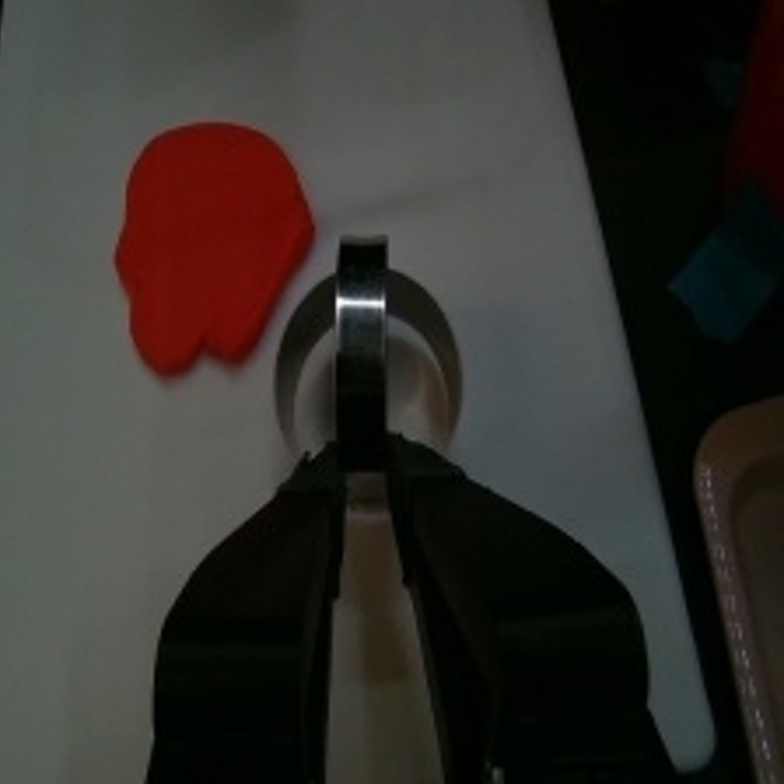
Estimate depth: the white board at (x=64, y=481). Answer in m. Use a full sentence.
The distance between the lens and the white board at (x=64, y=481) is 0.222 m.
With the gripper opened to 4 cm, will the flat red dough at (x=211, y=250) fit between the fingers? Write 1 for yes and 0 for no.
0
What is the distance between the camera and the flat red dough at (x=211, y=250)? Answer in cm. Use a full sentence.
The depth of the flat red dough at (x=211, y=250) is 22.0 cm.
